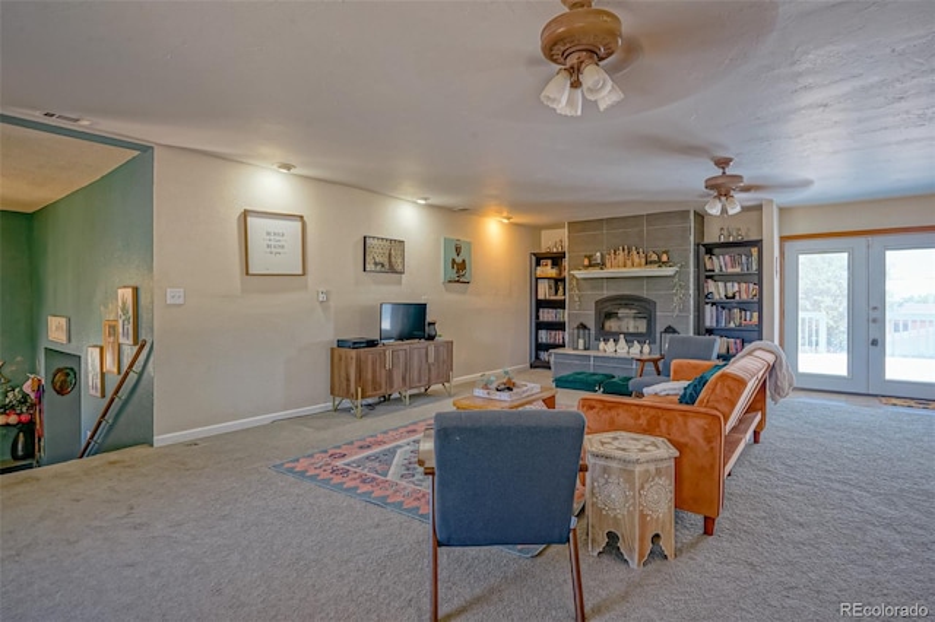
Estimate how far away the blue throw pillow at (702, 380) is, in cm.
307.4
